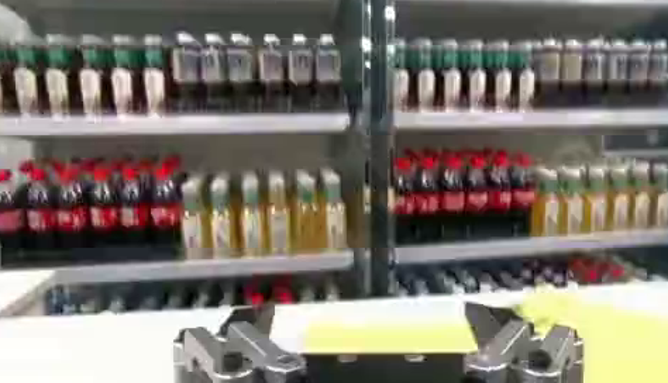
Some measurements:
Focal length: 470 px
In terms of depth, which comes first from the camera: the shirt at (651,371) or the spot at (407,144)?
shirt at (651,371)
How much distance separates the camera from the spot at (58,199)? [inches] Leave out the unit.
44.3
Between the spot at (398,71) and the spot at (112,362), which is further from where the shot was taken?
spot at (398,71)
How far away from the viewer does the spot at (81,382) sit? [inches] Leave out the unit.
19.8
In this picture, how far from the camera is the spot at (484,171)? [inches] Leave out the unit.
51.5
